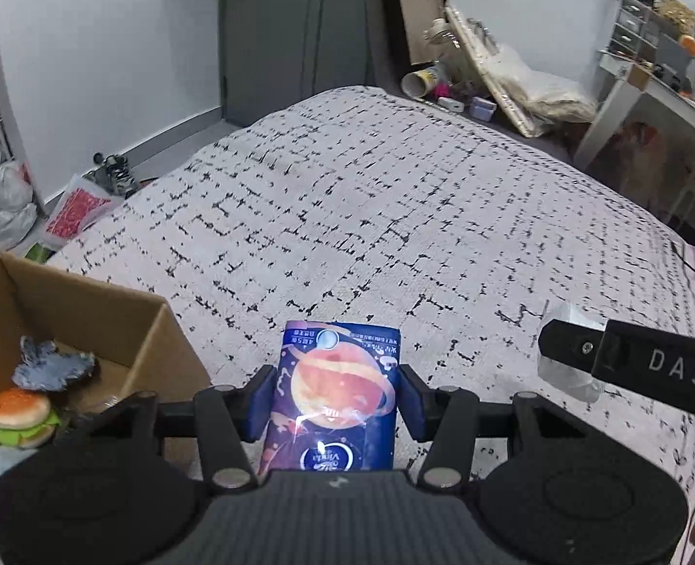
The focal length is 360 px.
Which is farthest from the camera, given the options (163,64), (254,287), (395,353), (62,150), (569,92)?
(163,64)

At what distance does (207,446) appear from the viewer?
0.069 m

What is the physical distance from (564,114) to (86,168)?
4.747 feet

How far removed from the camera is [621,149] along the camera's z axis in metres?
0.650

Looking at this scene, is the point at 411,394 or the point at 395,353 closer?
the point at 411,394

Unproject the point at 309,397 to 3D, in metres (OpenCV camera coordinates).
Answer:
(-0.014, 0.041, 0.125)

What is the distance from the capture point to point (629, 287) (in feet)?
1.003

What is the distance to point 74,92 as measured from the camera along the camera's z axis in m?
0.797

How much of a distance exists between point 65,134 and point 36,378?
1.162 metres

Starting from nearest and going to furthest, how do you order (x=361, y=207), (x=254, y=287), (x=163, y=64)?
(x=254, y=287), (x=361, y=207), (x=163, y=64)

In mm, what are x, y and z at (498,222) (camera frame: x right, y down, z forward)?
(162, -64, 360)

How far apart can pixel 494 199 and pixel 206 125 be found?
4.678 ft

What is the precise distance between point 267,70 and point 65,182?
88.0cm

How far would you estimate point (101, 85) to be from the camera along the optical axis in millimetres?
877

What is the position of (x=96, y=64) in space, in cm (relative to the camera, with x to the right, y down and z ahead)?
(-82.5, -73.2, 81.1)

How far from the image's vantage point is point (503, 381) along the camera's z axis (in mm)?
230

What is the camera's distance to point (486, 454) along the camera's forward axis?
0.191 meters

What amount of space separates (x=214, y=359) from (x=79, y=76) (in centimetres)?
119.5

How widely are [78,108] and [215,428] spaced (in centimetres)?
130.6

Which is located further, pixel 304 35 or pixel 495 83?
pixel 304 35

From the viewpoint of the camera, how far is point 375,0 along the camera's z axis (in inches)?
22.88

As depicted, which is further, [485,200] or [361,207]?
[485,200]

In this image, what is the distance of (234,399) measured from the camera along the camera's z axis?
0.101m
